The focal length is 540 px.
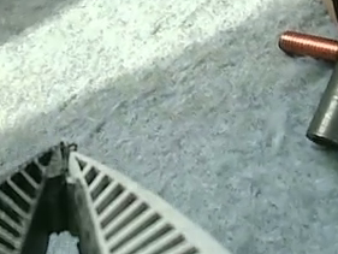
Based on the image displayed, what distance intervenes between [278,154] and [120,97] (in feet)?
0.28

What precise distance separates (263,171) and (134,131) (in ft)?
0.21

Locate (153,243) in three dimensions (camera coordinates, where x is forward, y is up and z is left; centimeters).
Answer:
(9.7, -2.0, 0.3)

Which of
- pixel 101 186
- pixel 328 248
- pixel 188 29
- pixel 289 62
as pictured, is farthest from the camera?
pixel 188 29

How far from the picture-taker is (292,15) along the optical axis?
256 millimetres

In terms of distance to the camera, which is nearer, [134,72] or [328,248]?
[328,248]

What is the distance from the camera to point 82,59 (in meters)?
0.30

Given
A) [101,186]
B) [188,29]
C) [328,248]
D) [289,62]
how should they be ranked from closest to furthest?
[101,186] → [328,248] → [289,62] → [188,29]

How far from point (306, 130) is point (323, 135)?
0.02m

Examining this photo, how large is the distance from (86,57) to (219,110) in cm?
8.5

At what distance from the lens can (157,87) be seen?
0.27m

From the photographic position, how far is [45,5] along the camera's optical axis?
1.053ft

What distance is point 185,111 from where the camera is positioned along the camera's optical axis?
0.856 ft

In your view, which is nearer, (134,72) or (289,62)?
(289,62)

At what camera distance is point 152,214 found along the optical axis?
10.4cm

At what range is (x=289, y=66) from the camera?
24.9 cm

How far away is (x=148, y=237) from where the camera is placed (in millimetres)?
99

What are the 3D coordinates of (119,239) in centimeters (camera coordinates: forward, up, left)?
(9.9, -2.0, 0.9)

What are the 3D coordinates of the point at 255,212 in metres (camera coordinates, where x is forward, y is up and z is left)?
(0.235, -0.035, -0.035)

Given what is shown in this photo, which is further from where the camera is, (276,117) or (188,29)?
(188,29)

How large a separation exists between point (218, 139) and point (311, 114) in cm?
4.0

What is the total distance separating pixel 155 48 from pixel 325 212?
0.11 meters

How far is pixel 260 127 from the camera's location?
245 millimetres
